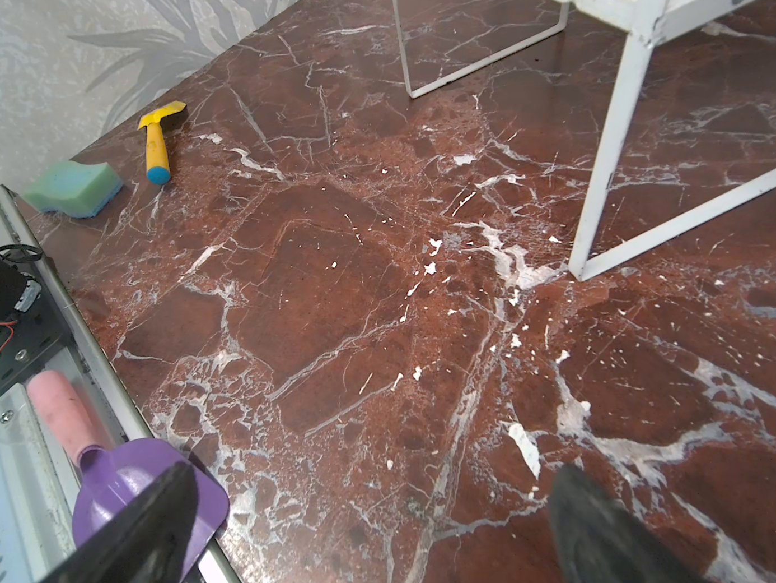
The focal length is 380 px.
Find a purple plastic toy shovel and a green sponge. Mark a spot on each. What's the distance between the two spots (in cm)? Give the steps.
Purple plastic toy shovel: at (121, 470), depth ≈ 23.6 cm
Green sponge: at (73, 189), depth ≈ 45.7 cm
Offset across the image ≈ 28.7 cm
Depth offset = 45.7 − 23.6 = 22.1 cm
Straight-line distance = √(offset across the image² + depth offset²) = √(28.7² + 22.1²) = 36.2 cm
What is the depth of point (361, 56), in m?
0.546
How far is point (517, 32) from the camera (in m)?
0.479
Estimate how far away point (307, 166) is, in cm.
42.2
